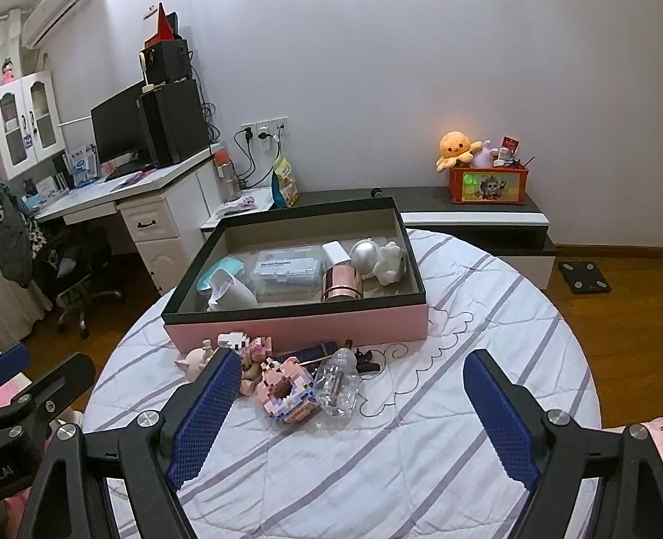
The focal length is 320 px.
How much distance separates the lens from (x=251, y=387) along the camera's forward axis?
0.285 m

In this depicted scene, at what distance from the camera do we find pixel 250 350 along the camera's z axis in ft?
0.971

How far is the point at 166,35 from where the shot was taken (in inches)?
39.38

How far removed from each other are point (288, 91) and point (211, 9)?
626mm

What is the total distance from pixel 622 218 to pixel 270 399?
77.77 inches

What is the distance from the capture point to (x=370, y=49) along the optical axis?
1128mm

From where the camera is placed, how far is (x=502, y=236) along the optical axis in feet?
3.724

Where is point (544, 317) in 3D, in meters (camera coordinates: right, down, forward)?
(0.233, 0.054, 0.294)

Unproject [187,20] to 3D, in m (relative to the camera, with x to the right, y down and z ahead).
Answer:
(-0.747, -1.240, 1.123)

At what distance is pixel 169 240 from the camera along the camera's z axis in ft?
4.058

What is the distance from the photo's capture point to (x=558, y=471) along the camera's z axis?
47 millimetres

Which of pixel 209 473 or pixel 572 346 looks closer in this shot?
pixel 209 473

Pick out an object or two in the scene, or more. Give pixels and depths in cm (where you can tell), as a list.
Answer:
- orange toy bin [489,187]: 116.6 cm
- low dark cabinet [460,213]: 116.4 cm
- clear bottle [338,382]
- pink block donut [286,387]: 26.4 cm

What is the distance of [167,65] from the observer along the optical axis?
105.3 cm

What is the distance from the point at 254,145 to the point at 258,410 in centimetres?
144.6

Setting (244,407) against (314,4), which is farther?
(314,4)

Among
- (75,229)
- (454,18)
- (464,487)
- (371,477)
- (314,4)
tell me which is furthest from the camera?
(75,229)

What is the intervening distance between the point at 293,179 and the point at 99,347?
1408 mm
